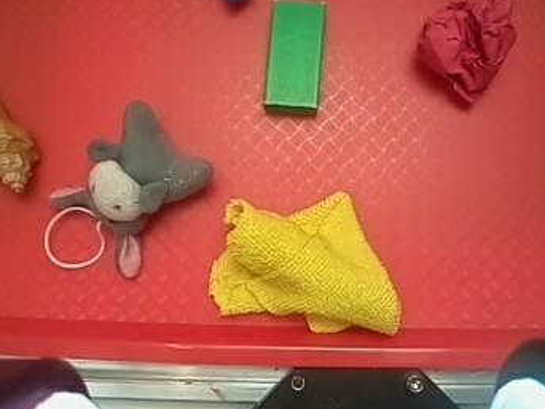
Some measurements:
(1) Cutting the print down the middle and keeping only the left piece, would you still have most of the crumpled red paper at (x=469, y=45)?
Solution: No.
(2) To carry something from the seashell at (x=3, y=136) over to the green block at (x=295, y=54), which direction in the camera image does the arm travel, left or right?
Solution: Right.
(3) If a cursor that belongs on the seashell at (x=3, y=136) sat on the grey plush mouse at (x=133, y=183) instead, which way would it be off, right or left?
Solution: Right.
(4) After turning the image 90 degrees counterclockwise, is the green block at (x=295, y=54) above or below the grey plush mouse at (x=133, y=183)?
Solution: Above.
